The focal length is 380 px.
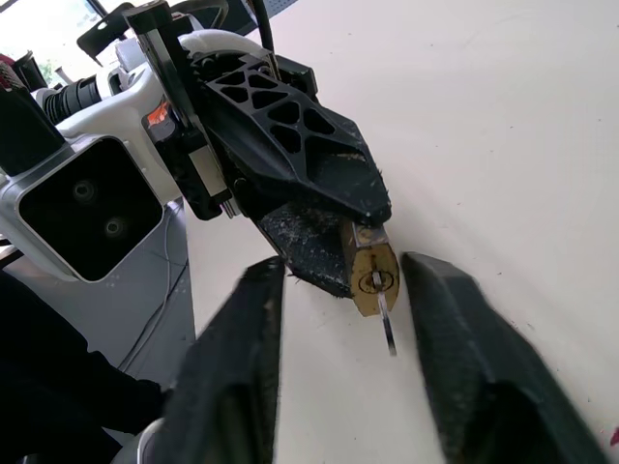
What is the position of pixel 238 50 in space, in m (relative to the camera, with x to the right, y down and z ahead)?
(-0.024, -0.065, 0.136)

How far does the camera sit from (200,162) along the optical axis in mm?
131

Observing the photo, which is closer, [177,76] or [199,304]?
[177,76]

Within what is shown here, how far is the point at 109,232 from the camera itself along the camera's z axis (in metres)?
0.126

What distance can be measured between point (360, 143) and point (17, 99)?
0.361 ft

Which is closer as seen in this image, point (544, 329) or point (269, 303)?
point (269, 303)

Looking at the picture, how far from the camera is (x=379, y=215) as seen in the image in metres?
0.075

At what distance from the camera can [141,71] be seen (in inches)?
5.87

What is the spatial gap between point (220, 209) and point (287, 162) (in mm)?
74

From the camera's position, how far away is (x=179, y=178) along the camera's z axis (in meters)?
0.136

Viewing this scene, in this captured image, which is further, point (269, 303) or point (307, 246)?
point (307, 246)

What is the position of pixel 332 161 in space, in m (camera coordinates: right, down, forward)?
(0.006, -0.015, 0.084)

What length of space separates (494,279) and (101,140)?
16.9 centimetres

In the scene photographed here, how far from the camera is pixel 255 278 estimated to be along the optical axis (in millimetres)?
85

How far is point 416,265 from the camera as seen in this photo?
8.6 cm

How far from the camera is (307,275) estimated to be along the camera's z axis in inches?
4.36

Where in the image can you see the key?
(387, 330)
